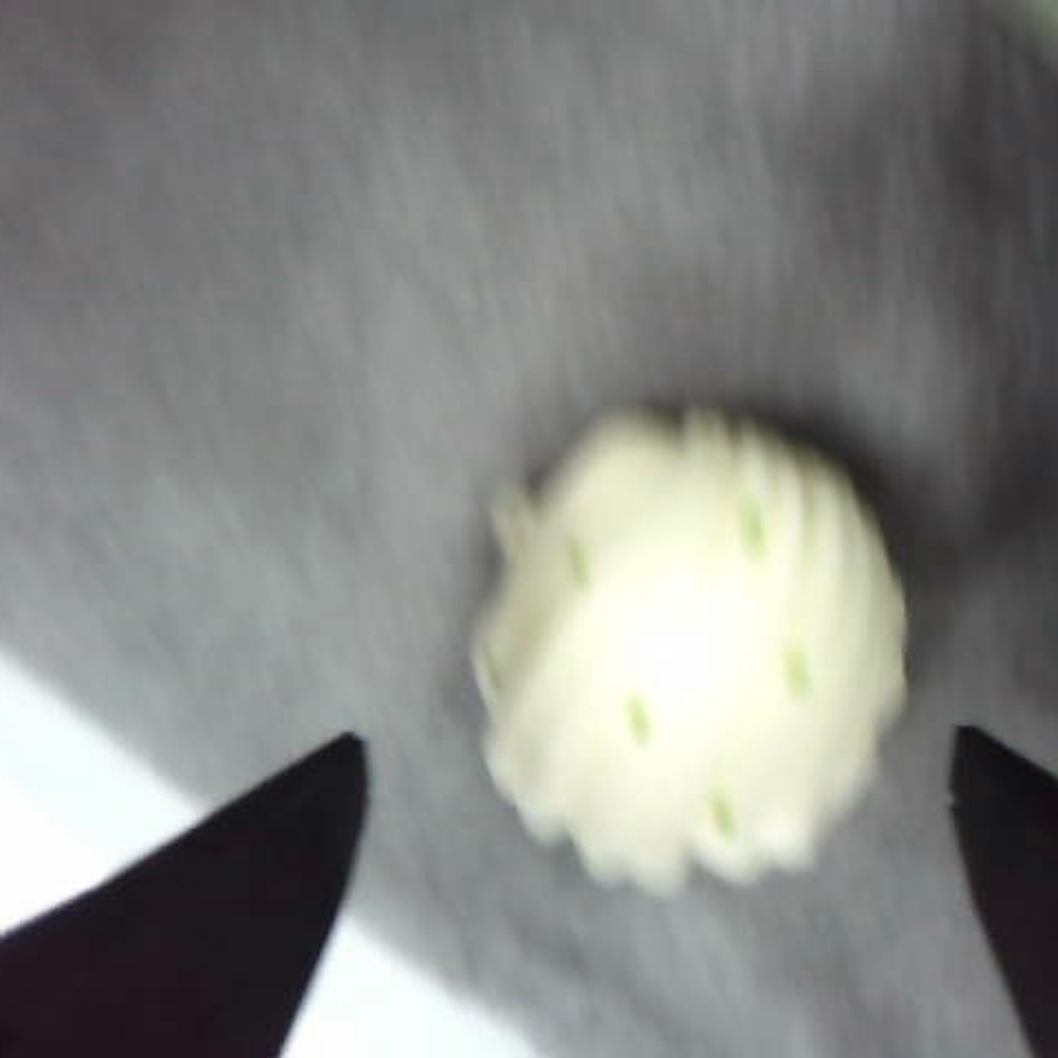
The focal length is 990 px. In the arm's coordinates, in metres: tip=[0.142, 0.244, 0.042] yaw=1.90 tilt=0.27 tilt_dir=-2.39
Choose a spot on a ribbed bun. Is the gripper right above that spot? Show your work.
Ribbed bun: at (693, 644)
Spot straight below the gripper: (662, 764)
Gap right in the picture ≈ 0.004 m
Gap up in the picture ≈ 0.017 m
Picture right, in the arm's axes = (cos(yaw), sin(yaw)) = (cos(1.90), sin(1.90)) = (-0.323, 0.946)
Picture up, in the arm's axes = (-sin(yaw), cos(yaw)) = (-0.946, -0.323)
Move = gap right × picture right + gap up × picture up = 0.004 × (-0.323, 0.946) + 0.017 × (-0.946, -0.323) = (-0.017, -0.002) m
Goal = tip + move = (0.142, 0.244) + (-0.017, -0.002) = (0.125, 0.242) m
Length of the move = √((-0.017)² + (-0.002)²) = 0.017 m
Lined up (within 0.02 m)? 0.017 < 0.02, so yes
